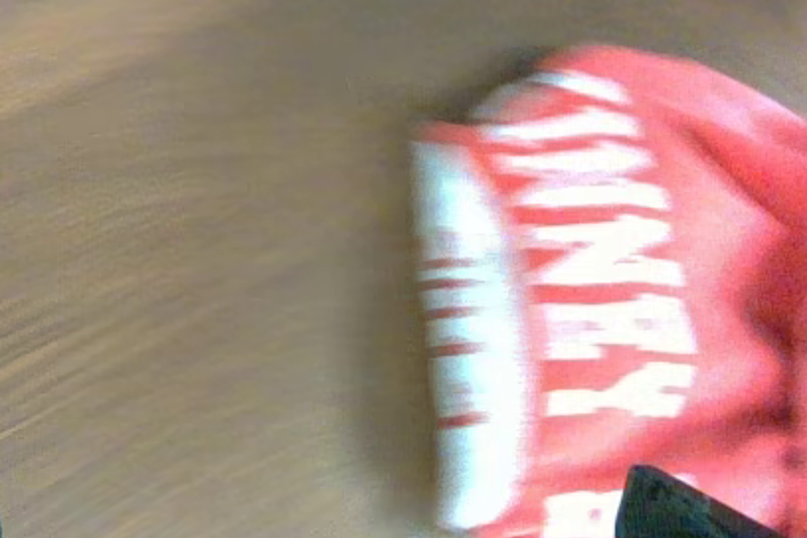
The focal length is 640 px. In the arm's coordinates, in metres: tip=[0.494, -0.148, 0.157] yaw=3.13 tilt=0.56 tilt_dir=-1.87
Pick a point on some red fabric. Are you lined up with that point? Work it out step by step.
Red fabric: pixel (800, 432)
Spot straight below the gripper: (236, 393)
Gap right in the image ≈ 0.226 m
Gap up in the image ≈ -0.013 m
Image right, in the arm's axes = (cos(yaw), sin(yaw)) = (cos(3.13), sin(3.13)) = (-1.000, 0.012)
Image up, in the arm's axes = (-sin(yaw), cos(yaw)) = (-0.012, -1.000)
Move = gap right × image right + gap up × image up = 0.226 × (-1.000, 0.012) + (-0.013) × (-0.012, -1.000) = (-0.226, 0.016) m
Target = tip + move = (0.494, -0.148) + (-0.226, 0.016) = (0.268, -0.132) m
Length of the move = √((-0.226)² + 0.016²) = 0.227 m
Lined up (within 0.02 m)? 0.227 ≥ 0.02, so no
